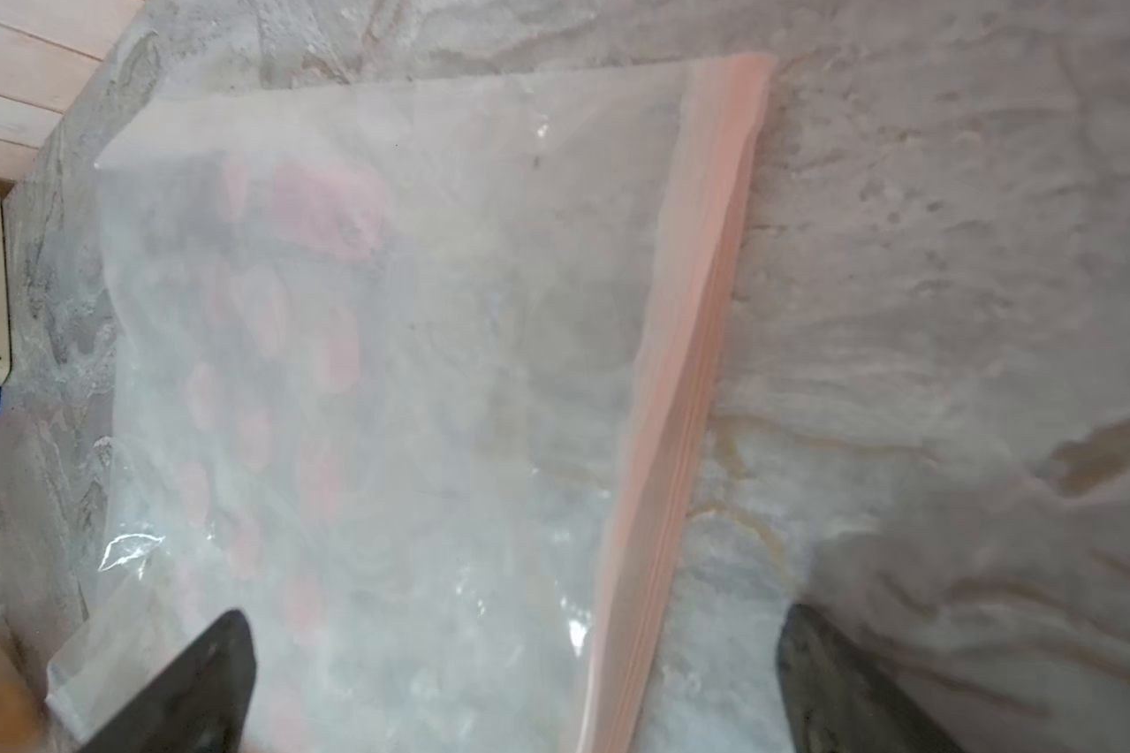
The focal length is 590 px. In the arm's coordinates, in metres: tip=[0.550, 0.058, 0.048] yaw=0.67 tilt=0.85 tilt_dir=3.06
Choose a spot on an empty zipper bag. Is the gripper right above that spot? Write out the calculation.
Empty zipper bag: at (396, 381)
Going straight down, the gripper lands at: (623, 588)
Offset right in the image: about -0.069 m
Offset up in the image: about 0.037 m
Image right, in the arm's axes = (cos(yaw), sin(yaw)) = (cos(0.67), sin(0.67)) = (0.784, 0.621)
Image up, in the arm's axes = (-sin(yaw), cos(yaw)) = (-0.621, 0.784)
Move = offset right * image right + offset up * image up = -0.069 * (0.784, 0.621) + 0.037 * (-0.621, 0.784) = (-0.077, -0.014) m
Goal = tip + move = (0.550, 0.058) + (-0.077, -0.014) = (0.473, 0.044) m
Distance to move = sqrt((-0.077)^2 + (-0.014)^2) = 0.078 m
Lined up (within 0.02 m)? 0.078 >= 0.02, so no
